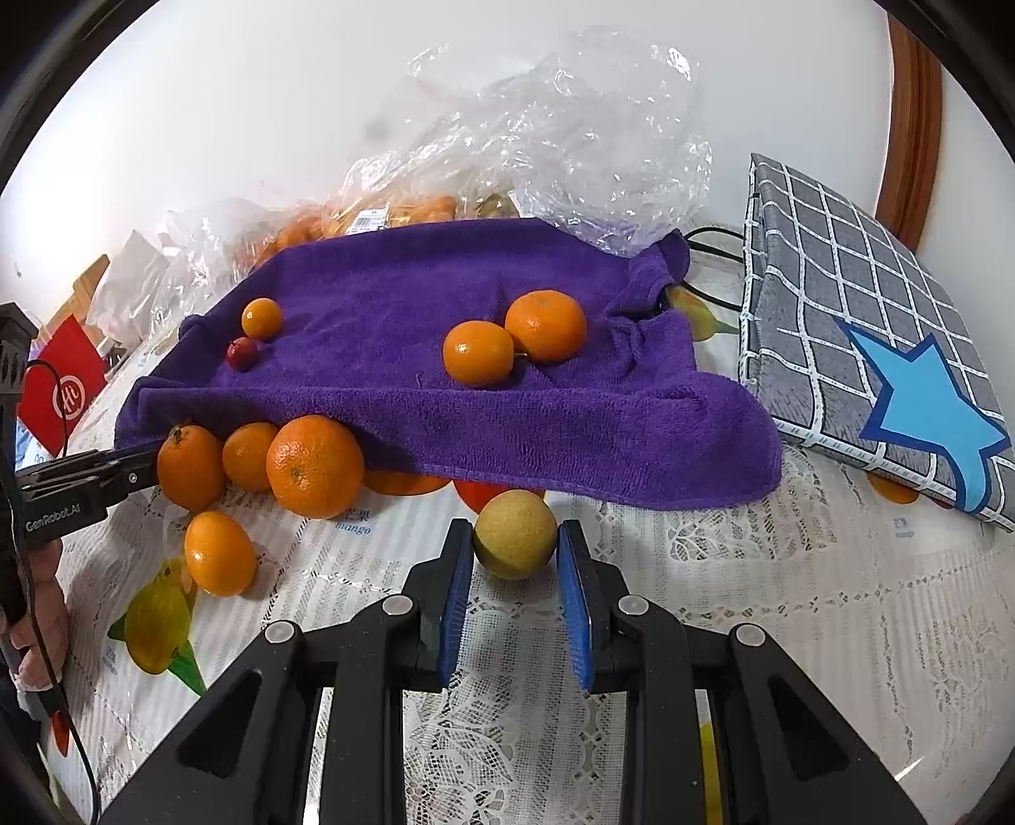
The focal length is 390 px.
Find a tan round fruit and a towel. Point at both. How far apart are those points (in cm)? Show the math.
Tan round fruit: pixel (516, 528), depth: about 11.1 cm
Towel: pixel (625, 422), depth: about 12.6 cm
Difference in the image plane: about 4.8 cm
Depth difference = 12.6 - 11.1 = 1.5 cm
Total distance = sqrt(difference in the image plane^2 + depth difference^2) = sqrt(4.8^2 + 1.5^2) = 5.0 cm
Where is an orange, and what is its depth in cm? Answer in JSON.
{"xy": [315, 459], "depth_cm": 13.0}
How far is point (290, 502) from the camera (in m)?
0.131
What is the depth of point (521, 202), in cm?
30.5
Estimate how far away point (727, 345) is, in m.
0.208
